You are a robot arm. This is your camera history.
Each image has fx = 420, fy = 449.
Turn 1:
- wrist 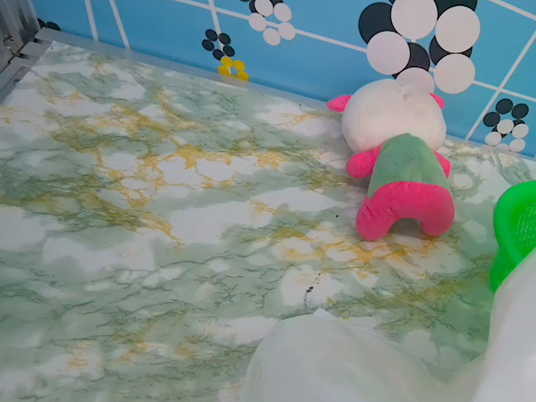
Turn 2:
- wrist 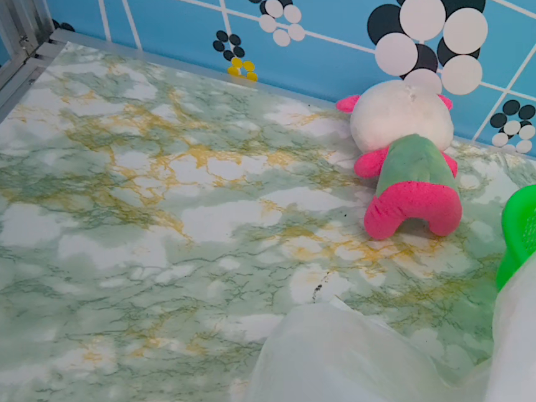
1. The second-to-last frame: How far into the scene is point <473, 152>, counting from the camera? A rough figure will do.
54 cm
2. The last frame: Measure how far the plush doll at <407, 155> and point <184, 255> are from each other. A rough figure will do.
23 cm
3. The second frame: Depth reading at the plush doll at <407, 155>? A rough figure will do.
42 cm
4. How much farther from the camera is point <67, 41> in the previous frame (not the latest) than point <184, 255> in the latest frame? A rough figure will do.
17 cm
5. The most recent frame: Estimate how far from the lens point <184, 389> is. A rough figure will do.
36 cm
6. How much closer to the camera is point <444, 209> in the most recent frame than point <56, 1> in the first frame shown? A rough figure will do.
20 cm
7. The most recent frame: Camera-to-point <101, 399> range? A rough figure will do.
35 cm
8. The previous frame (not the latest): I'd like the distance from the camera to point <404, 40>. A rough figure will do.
51 cm
